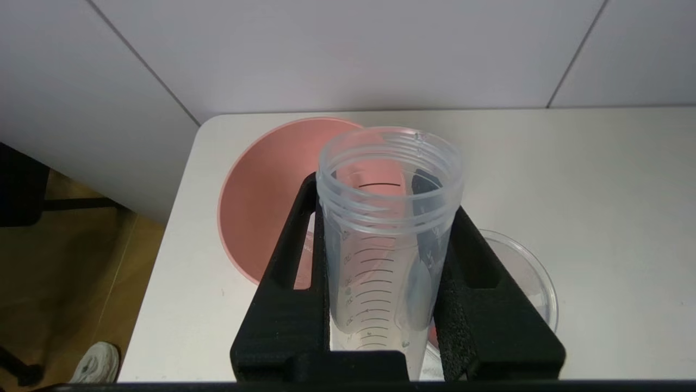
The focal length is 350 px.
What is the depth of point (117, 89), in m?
0.380
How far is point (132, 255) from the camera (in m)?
1.230
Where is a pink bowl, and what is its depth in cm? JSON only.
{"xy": [261, 207], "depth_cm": 32.1}
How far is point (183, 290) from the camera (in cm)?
34.4
